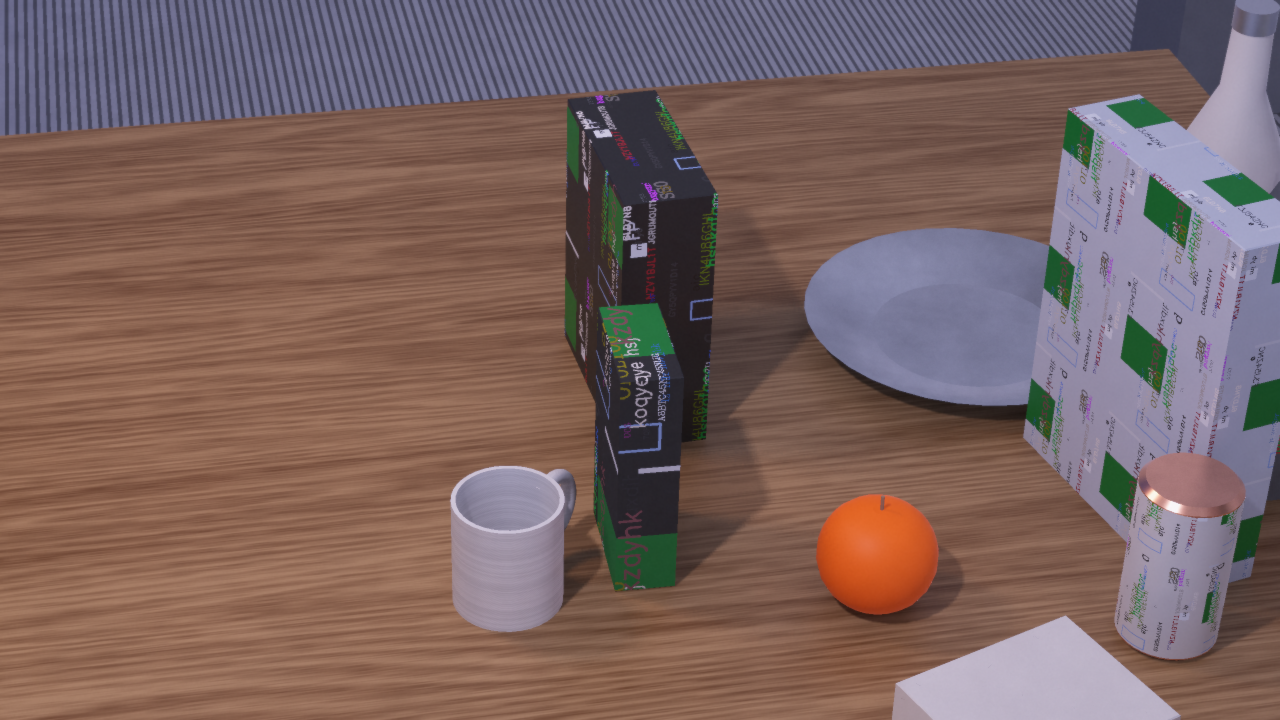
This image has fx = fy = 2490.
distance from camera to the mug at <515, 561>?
5.1 ft
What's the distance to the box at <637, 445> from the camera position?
5.1 ft
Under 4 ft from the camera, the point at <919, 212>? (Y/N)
N
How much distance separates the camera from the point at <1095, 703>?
4.9 ft
